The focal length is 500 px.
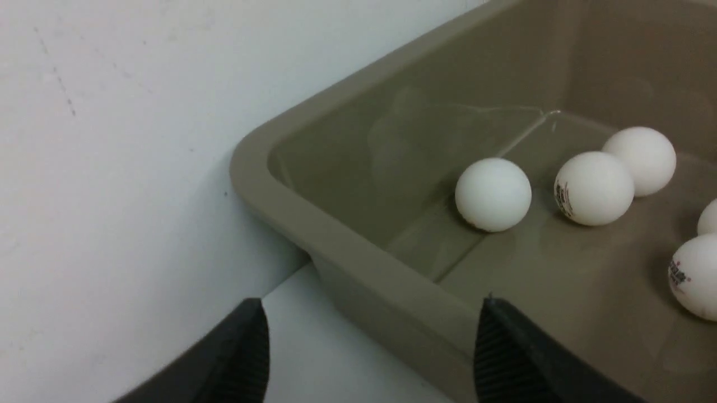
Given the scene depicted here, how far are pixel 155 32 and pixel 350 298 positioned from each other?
125 millimetres

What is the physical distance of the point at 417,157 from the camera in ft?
0.925

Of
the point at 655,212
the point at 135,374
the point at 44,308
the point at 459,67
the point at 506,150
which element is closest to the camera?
the point at 44,308

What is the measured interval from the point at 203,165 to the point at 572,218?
20.5 centimetres

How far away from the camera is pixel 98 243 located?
0.597 feet

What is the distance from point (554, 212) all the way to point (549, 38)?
0.427 ft

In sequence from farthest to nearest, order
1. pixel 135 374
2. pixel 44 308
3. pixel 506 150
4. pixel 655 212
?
pixel 506 150 → pixel 655 212 → pixel 135 374 → pixel 44 308

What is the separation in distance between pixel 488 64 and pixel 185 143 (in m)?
0.190

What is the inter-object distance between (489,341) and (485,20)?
219 millimetres

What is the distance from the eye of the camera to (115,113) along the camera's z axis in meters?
0.166

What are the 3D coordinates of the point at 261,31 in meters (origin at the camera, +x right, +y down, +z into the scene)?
(-0.038, -0.068, 0.197)

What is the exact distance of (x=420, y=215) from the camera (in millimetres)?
304

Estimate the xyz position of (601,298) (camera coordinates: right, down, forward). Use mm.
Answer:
(124, 47, 261)

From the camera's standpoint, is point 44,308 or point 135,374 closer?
point 44,308

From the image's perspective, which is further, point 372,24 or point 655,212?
point 655,212

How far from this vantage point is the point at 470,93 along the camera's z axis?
0.300 m

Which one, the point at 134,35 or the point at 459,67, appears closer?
the point at 134,35

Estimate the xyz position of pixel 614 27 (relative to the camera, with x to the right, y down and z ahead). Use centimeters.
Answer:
(16.9, -12.0, 33.8)

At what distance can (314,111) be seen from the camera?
20.7 centimetres

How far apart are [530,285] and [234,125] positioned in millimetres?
170

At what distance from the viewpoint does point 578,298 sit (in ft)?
0.856

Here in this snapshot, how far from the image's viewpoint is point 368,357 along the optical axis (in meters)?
0.247

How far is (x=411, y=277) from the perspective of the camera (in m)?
0.148
